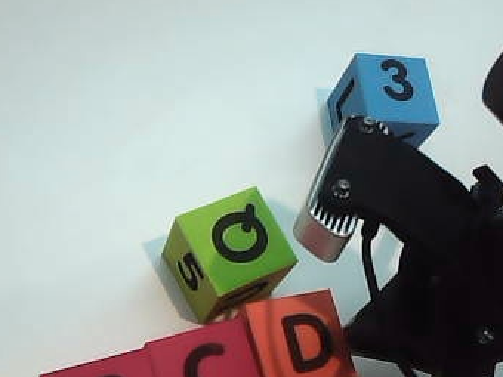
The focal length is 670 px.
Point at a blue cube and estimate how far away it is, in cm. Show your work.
Location: (382, 87)
Opposite edges: (334, 87), (435, 105)
Span in the image = √((435 - 334)² + (105 - 87)²) = 103 px
Physical span ≈ 6.8 cm
Distance = focal length · physical span / span in the image = 670 · 6.8 / 103 = 44.2 cm
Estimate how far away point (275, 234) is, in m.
0.368
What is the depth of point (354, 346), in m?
0.365
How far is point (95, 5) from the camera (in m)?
0.447
